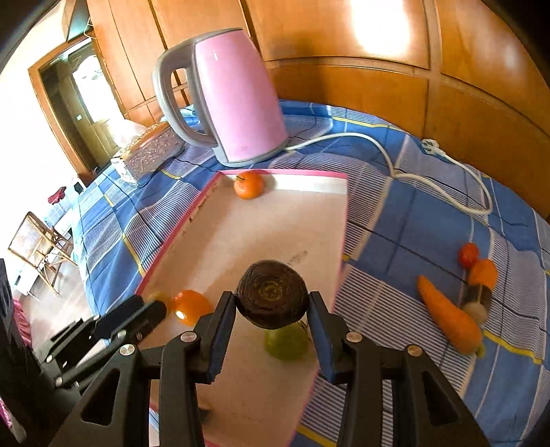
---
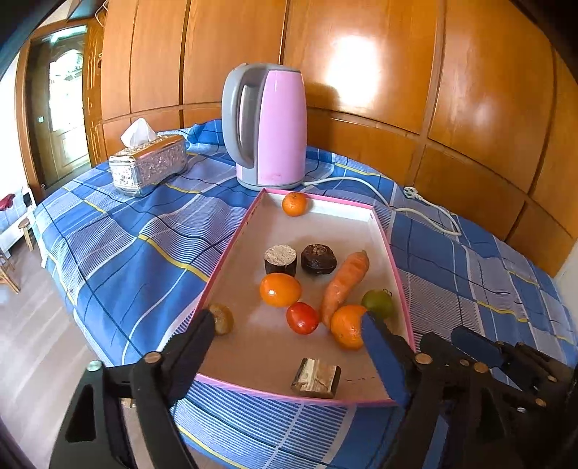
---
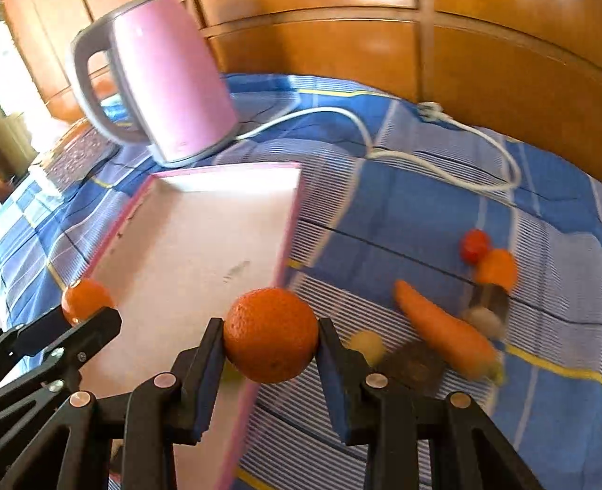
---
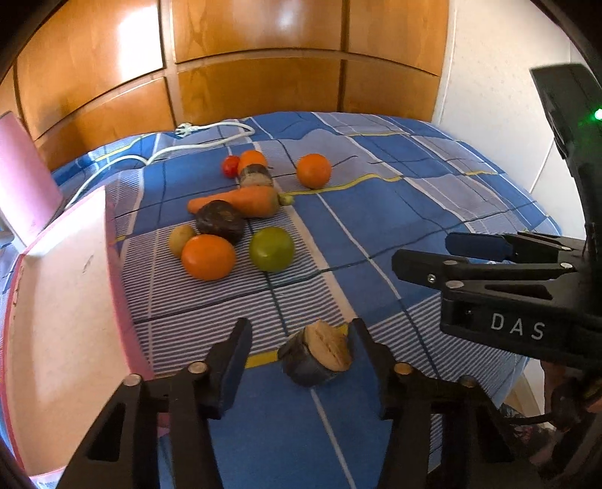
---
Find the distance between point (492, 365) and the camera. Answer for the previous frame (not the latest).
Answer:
Close to 14.3 centimeters.
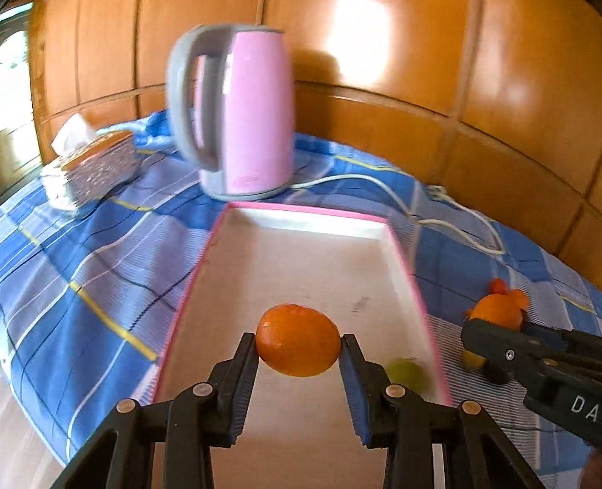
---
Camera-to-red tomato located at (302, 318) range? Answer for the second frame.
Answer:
The depth is 18.1 centimeters.
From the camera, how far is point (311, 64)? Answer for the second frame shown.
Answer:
It's 40.1 centimeters away.
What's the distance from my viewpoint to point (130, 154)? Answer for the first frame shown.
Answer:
36.6 centimeters from the camera.
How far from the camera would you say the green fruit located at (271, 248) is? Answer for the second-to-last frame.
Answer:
I'd say 15.2 centimeters.
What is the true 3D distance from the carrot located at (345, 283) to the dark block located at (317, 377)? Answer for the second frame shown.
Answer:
Just about 10.5 centimeters.
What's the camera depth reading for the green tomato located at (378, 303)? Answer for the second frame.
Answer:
I'd say 19.3 centimeters.
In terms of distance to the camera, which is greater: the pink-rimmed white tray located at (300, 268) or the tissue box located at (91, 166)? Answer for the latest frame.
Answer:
The tissue box is farther.
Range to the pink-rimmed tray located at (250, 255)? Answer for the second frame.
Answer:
Roughly 25.9 centimeters from the viewpoint.
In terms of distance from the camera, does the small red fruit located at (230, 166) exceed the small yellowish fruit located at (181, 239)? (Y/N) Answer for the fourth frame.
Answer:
Y
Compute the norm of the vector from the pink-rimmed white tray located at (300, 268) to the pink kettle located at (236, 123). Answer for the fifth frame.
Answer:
18.5 centimeters
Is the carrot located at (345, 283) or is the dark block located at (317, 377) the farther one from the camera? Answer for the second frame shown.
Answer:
It's the carrot.
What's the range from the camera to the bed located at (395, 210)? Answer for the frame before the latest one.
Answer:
Estimated at 21.9 centimeters.
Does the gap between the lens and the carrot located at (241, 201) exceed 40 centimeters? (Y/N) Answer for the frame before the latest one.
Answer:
N
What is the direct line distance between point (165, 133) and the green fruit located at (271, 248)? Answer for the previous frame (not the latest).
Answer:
I get 40.2 centimeters.
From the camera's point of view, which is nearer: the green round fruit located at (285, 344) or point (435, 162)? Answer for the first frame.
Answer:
The green round fruit located at (285, 344) is nearer.
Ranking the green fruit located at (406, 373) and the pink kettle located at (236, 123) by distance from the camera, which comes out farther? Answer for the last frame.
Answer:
The pink kettle is further away.
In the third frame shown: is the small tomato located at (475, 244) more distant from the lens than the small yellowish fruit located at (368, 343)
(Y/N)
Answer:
Y
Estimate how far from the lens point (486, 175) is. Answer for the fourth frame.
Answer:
About 32.3 centimeters.
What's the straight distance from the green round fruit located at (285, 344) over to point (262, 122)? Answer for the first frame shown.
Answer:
I'd say 30.3 centimeters.
